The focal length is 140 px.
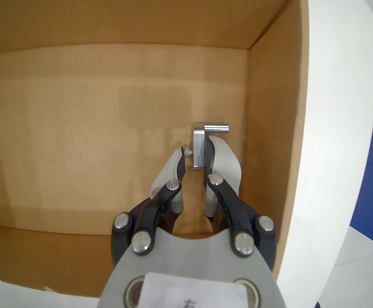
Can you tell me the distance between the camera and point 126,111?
135mm

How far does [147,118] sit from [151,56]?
0.195 ft

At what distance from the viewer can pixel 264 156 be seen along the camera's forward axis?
120 millimetres

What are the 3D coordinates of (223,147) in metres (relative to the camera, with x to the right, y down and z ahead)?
(0.025, -0.001, 0.111)

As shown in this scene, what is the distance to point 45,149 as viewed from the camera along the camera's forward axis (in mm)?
131

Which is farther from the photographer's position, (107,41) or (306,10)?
(107,41)

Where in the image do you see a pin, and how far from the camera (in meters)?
[199, 137], 0.123 meters

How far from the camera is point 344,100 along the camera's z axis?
0.160 m

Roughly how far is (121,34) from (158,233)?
154 millimetres

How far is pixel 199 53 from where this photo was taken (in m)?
0.134

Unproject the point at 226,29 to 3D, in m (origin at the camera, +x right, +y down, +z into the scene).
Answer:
(0.028, -0.097, 0.112)

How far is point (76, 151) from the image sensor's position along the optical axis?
0.443ft

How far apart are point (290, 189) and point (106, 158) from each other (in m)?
0.161

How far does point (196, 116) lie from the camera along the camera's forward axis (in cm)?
14.3

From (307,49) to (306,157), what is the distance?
0.425 ft

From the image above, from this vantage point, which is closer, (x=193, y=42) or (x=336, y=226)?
(x=193, y=42)

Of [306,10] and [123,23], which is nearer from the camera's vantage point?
[306,10]

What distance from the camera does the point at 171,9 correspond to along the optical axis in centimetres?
9.4
